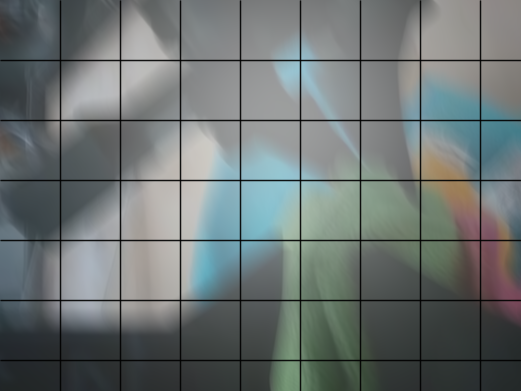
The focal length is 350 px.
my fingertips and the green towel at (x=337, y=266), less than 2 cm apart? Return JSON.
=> {"result": true}
